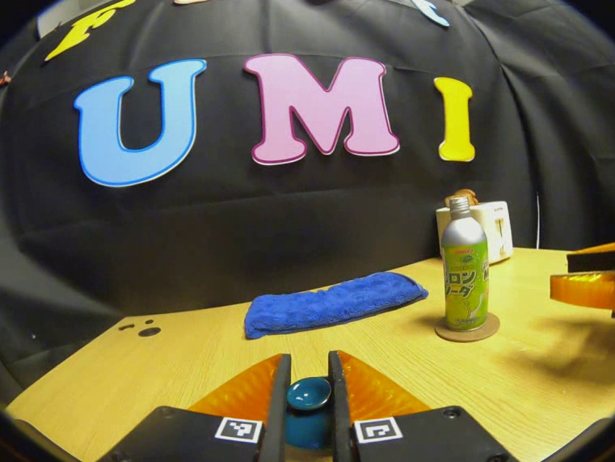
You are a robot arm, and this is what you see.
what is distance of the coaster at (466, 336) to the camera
Looking through the camera, the coaster at (466, 336) is about 25.9 centimetres away.
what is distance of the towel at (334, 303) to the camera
Looking through the camera, the towel at (334, 303) is about 46.3 centimetres away.
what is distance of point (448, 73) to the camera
Looking through the camera, point (448, 73) is about 61.0 centimetres away.
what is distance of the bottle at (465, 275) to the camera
Looking through the camera, the bottle at (465, 275) is about 25.8 centimetres away.
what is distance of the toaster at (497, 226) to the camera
Looking through the camera, the toaster at (497, 226) is about 50.6 centimetres away.
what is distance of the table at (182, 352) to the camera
Looking through the camera, the table at (182, 352) is about 36.7 centimetres away.
